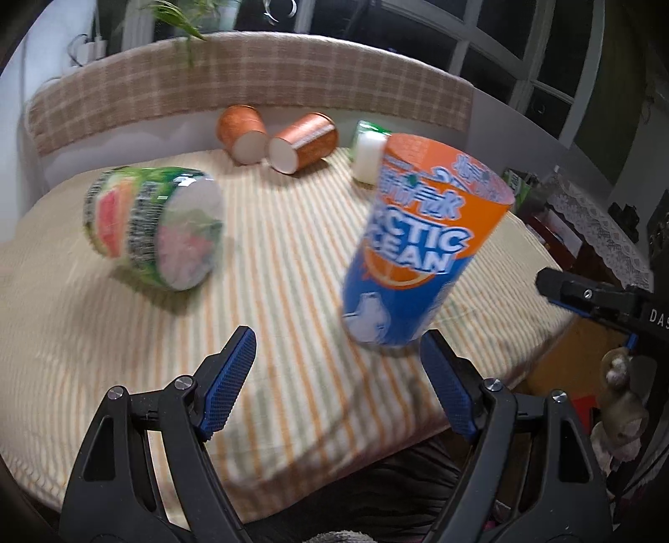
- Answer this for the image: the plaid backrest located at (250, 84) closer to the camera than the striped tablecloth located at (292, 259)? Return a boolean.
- false
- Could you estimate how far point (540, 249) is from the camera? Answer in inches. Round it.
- 13 inches
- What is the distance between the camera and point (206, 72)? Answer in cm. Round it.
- 28 centimetres
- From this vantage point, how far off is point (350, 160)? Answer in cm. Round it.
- 38 centimetres
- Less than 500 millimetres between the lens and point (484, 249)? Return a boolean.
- true
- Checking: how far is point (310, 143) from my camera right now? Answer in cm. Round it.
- 30 centimetres
